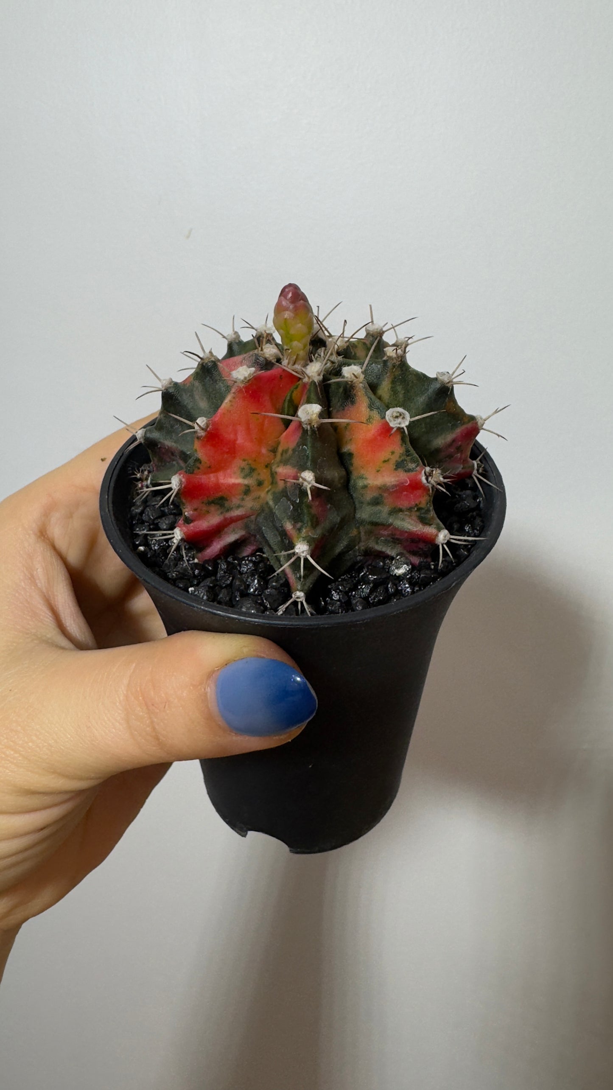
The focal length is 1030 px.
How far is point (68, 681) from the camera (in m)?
0.138
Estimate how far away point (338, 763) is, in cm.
15.7
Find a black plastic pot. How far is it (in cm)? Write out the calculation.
Pixel: (342, 682)
Endpoints: (130, 441), (382, 816)
Size in the image = √((382 - 130)² + (816 - 441)²) = 452 px
True size ≈ 6.7 cm
Distance from the camera = focal length · true size / size in the image = 1030 · 6.7 / 452 = 15.3 cm
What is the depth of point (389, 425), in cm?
13.0
